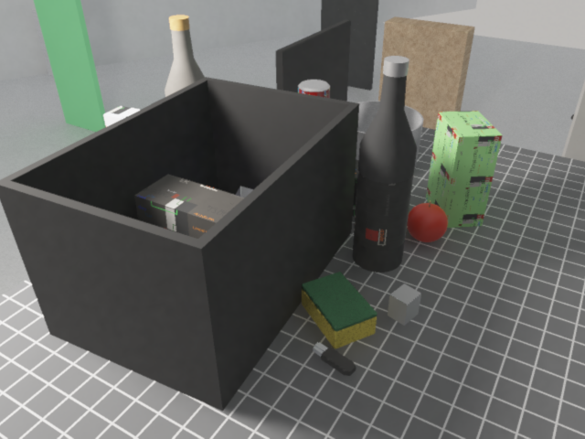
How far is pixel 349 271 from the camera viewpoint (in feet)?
2.523

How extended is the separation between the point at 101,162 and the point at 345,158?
324mm

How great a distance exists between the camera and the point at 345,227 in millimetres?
814

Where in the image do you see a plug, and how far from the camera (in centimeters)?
(335, 359), 61.4 centimeters

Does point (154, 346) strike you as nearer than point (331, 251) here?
Yes

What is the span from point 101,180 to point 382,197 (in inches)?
14.33

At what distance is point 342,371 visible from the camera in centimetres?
60.6

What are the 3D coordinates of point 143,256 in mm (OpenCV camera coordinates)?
(-139, 35, 494)

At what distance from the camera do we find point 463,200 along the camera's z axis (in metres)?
0.832

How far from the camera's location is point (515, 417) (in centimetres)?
55.8

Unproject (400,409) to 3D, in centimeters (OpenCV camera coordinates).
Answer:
(11.9, 20.8, 56.9)

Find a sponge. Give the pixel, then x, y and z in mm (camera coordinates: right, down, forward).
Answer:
(338, 309), at (58, 112, 649)

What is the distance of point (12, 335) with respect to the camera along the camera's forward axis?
671 millimetres

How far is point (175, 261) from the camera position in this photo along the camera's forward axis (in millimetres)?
475

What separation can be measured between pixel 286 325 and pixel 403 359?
154mm

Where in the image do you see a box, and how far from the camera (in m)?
[462, 166], 0.797 m

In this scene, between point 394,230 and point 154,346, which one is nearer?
point 154,346

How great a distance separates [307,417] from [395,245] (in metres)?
0.284

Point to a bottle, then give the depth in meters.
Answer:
[385,176], 0.678 meters

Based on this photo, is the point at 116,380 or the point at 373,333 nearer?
the point at 116,380

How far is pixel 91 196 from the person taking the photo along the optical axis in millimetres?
662
